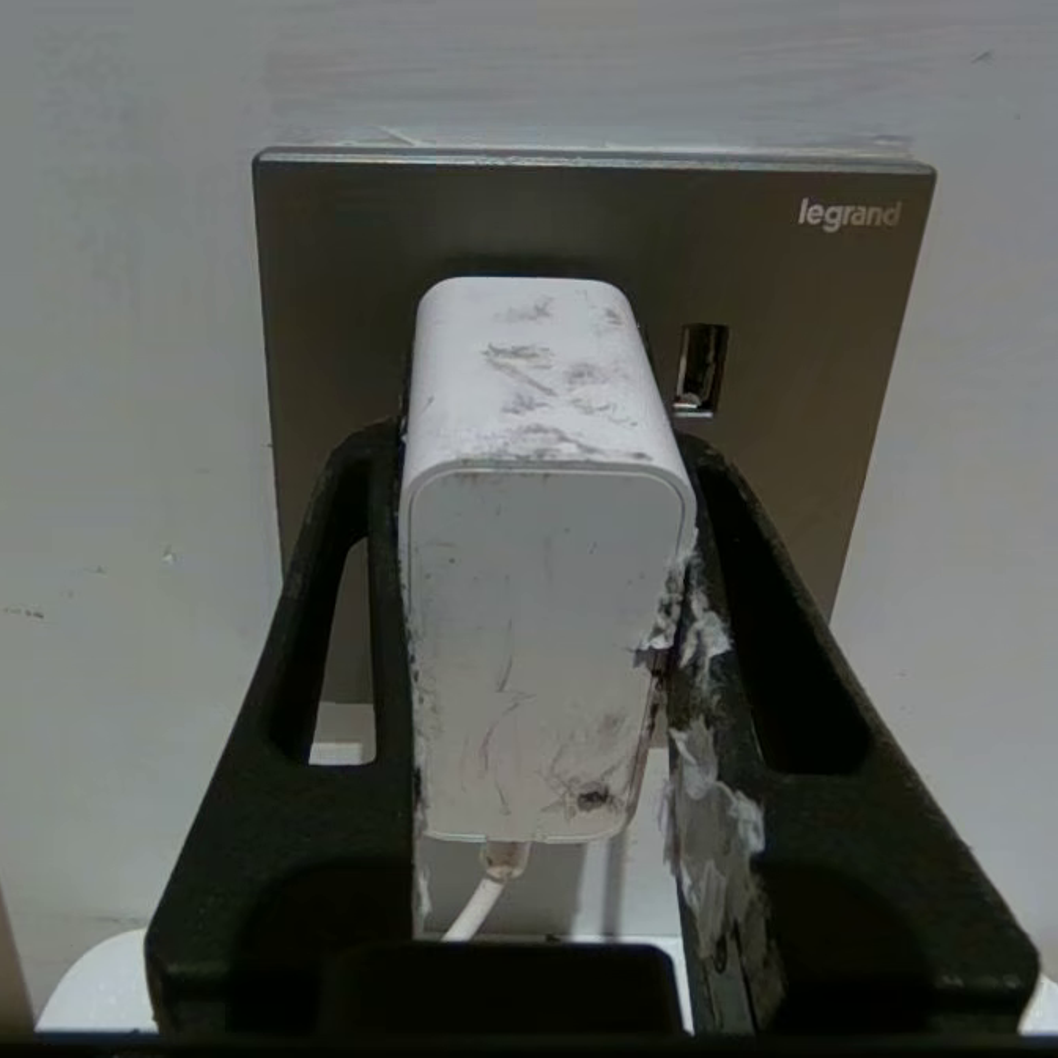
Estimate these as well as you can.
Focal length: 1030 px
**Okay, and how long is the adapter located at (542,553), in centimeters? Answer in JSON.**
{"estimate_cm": 7.0}

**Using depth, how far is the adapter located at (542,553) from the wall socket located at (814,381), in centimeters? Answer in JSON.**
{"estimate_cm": 6.8}

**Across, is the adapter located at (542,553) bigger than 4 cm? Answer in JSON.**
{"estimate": false}

